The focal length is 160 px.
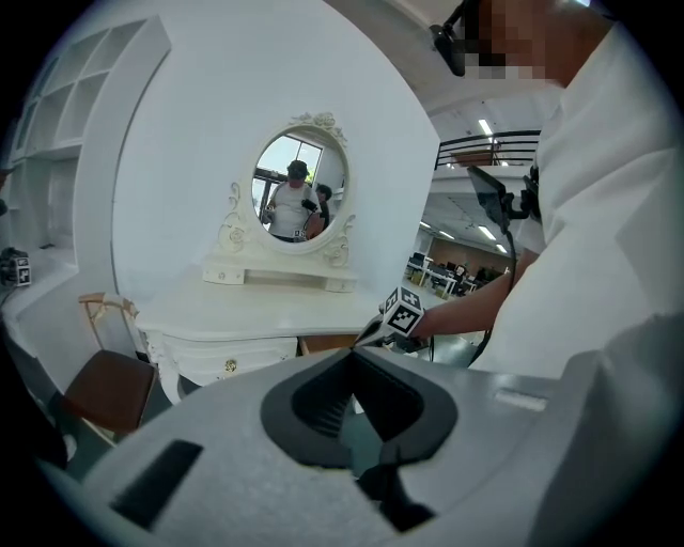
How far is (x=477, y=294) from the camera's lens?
11.68 inches

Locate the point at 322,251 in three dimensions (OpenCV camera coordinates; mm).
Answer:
(-133, -117, 877)

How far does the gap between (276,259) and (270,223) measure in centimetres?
17.9

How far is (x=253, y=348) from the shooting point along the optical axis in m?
0.432

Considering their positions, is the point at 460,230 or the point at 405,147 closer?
the point at 405,147

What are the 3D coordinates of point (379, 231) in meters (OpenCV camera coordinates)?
(0.224, -0.277, 1.045)

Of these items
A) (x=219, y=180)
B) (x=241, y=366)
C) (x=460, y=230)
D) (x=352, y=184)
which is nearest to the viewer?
(x=241, y=366)

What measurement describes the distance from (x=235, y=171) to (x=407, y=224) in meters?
1.131

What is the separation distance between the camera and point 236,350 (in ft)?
1.319

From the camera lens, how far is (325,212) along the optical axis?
85.8 centimetres

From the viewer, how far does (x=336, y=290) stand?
868 mm

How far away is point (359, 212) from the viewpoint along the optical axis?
926 mm

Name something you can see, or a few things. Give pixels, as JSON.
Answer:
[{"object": "brown chair", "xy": [102, 389]}, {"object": "oval mirror", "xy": [299, 198]}]

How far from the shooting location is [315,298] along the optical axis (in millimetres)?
746

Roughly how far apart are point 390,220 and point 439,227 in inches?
171.79

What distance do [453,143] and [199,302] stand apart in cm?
481.4

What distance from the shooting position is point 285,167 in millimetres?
697

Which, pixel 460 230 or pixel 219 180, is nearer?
pixel 219 180
